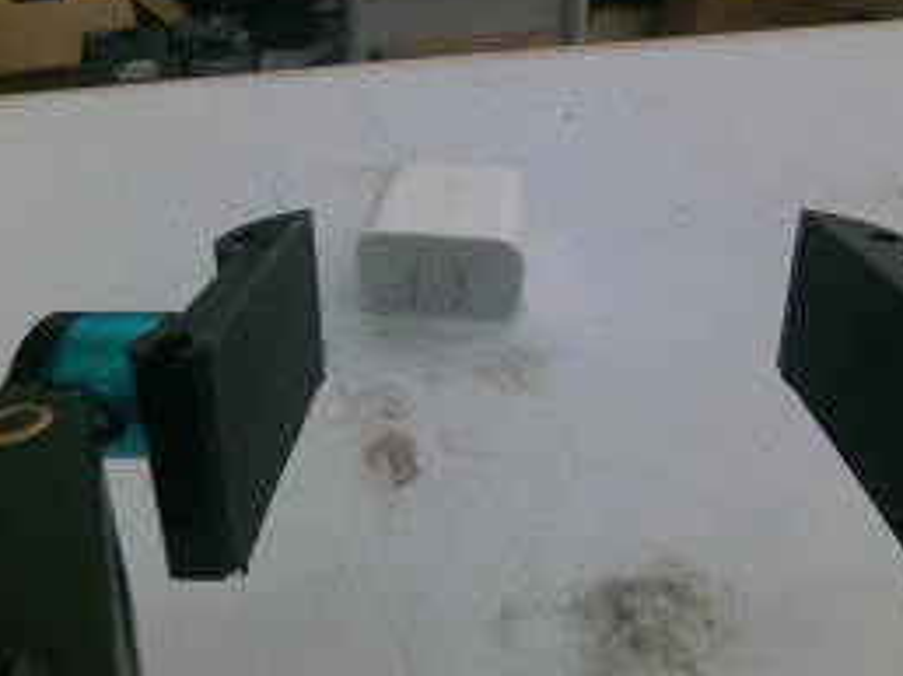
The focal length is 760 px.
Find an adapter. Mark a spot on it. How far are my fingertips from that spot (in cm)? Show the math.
Where the fingertips would meet: at (556, 297), depth ≈ 11.2 cm
Adapter: at (439, 246), depth ≈ 21.0 cm
Ahead = object depth - fingertip depth = 21.0 - 11.2 = 9.8 cm
Right of the fingertips ≈ -2.3 cm
Down from the fingertips ≈ -0.8 cm
Straight-line distance = √(ahead² + right² + down²) = √(9.8² + (-2.3)² + (-0.8)²) = 10.1 cm
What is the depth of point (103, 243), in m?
0.25
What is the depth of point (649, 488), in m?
0.17
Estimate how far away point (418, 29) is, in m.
1.88
